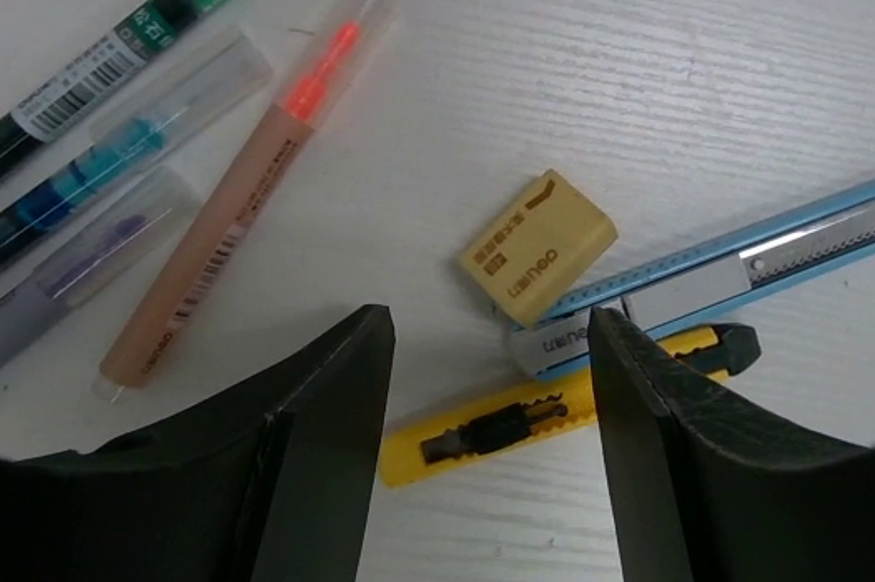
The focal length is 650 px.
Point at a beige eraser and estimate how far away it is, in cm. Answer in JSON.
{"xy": [551, 235], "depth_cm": 15.2}
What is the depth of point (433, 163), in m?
0.164
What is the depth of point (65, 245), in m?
0.150
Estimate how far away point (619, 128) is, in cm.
16.8
